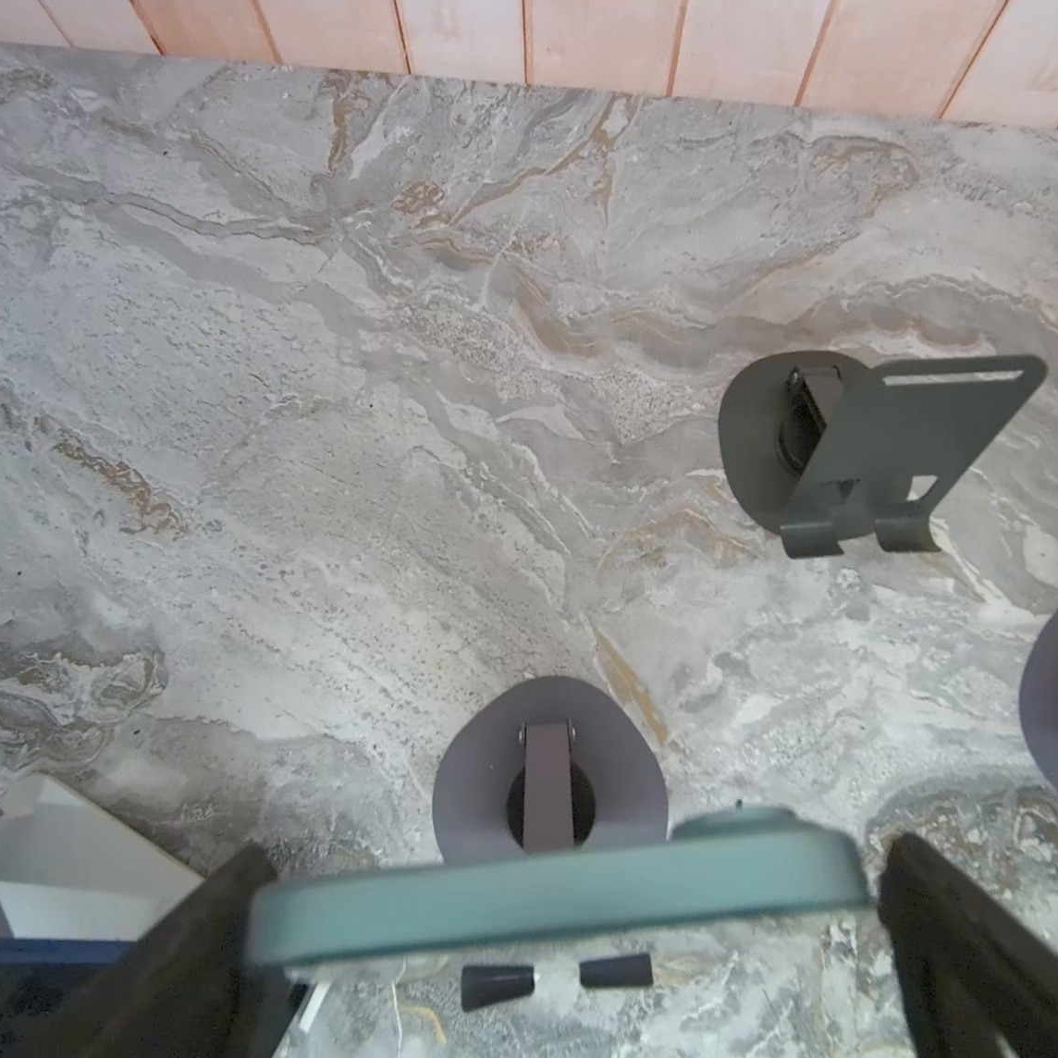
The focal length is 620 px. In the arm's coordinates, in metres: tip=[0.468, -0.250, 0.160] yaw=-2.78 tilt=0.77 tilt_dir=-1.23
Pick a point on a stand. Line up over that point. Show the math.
Stand: at (547, 783)
Going straight down, the gripper lands at: (571, 882)
Error right in the image ≈ -0.005 m
Error up in the image ≈ 0.005 m
Image right, in the arm's axes = (cos(yaw), sin(yaw)) = (cos(-2.78), sin(-2.78)) = (-0.935, -0.354)
Image up, in the arm's axes = (-sin(yaw), cos(yaw)) = (0.354, -0.935)
Move = error right * image right + error up * image up = -0.005 * (-0.935, -0.354) + 0.005 * (0.354, -0.935) = (0.006, -0.003) m
New position = tip + move = (0.468, -0.250) + (0.006, -0.003) = (0.474, -0.253) m
Length of the move = sqrt(0.006^2 + (-0.003)^2) = 0.007 m
Lined up already (within 0.02 m)? 0.007 < 0.02, so yes
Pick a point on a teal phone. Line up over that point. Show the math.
Teal phone: at (552, 894)
Going straight down, the gripper lands at: (571, 882)
Error right in the image ≈ -0.002 m
Error up in the image ≈ 0.005 m
Image right, in the arm's axes = (cos(yaw), sin(yaw)) = (cos(-2.78), sin(-2.78)) = (-0.935, -0.354)
Image up, in the arm's axes = (-sin(yaw), cos(yaw)) = (0.354, -0.935)
Move = error right * image right + error up * image up = -0.002 * (-0.935, -0.354) + 0.005 * (0.354, -0.935) = (0.004, -0.004) m
New position = tip + move = (0.468, -0.250) + (0.004, -0.004) = (0.472, -0.254) m
Length of the move = sqrt(0.004^2 + (-0.004)^2) = 0.006 m
Lined up already (within 0.02 m)? 0.006 < 0.02, so yes
